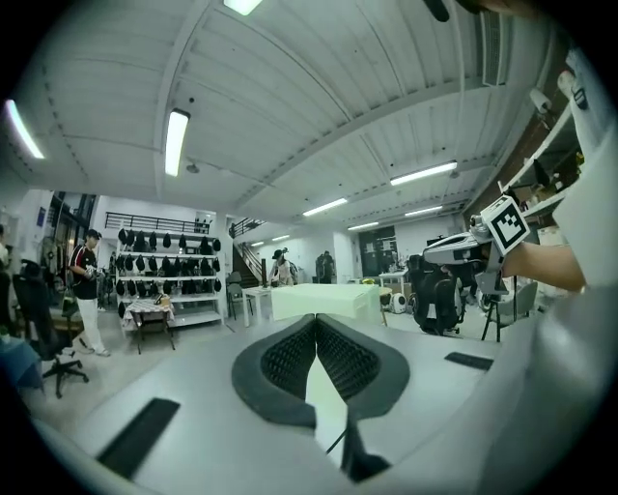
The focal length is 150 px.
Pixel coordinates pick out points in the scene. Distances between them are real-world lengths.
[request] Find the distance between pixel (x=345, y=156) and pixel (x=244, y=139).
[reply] 160.1 centimeters
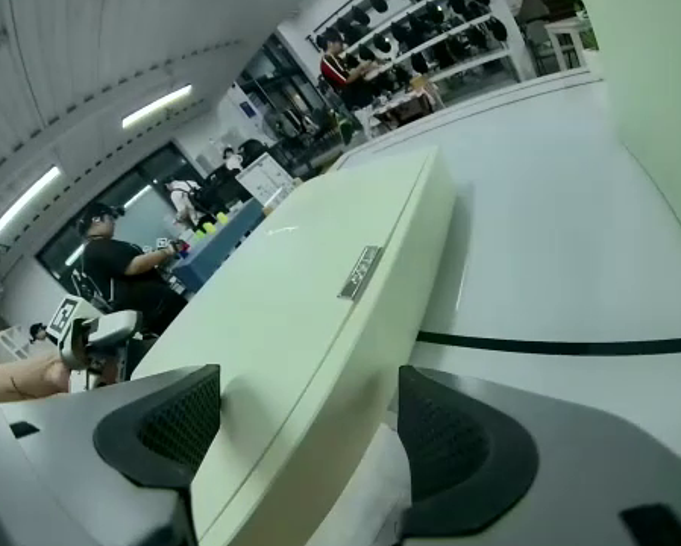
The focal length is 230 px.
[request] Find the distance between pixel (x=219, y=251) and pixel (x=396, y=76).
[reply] 282.4 centimeters
